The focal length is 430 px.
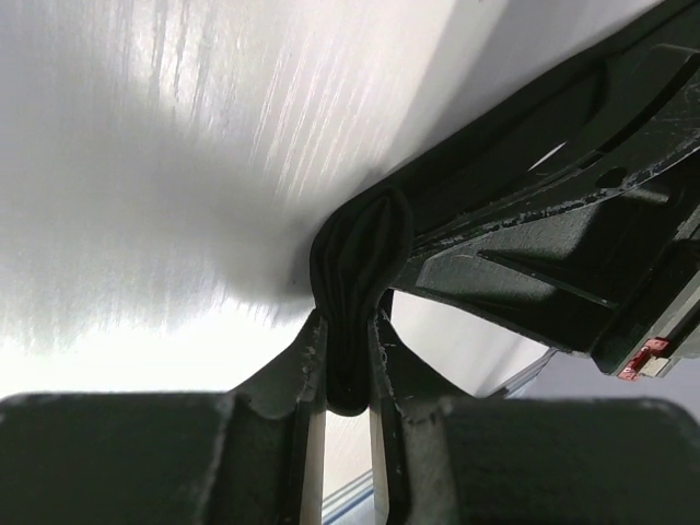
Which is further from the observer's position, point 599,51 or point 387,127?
point 599,51

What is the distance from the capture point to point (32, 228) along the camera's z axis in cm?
8.5

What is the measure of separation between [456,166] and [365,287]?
6.1 cm

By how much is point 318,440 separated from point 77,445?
0.057m

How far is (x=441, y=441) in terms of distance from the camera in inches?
1.45

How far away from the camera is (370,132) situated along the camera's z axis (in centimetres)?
12.9

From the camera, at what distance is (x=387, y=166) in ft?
0.476

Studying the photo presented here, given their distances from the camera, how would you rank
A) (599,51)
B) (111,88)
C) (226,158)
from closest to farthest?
(111,88) → (226,158) → (599,51)

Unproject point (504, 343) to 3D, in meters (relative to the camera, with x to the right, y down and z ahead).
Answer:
(0.173, 0.088, 0.472)

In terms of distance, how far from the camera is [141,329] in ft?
0.387

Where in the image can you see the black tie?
(361,252)

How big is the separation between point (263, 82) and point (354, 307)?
0.234 ft

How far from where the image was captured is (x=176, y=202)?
102mm

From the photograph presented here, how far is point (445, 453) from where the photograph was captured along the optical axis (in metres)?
0.035

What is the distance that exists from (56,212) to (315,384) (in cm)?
6.3

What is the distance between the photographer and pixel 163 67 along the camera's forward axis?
0.082m

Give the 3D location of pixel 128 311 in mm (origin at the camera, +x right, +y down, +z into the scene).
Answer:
(-59, 12, 111)

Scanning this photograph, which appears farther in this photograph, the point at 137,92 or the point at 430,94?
the point at 430,94
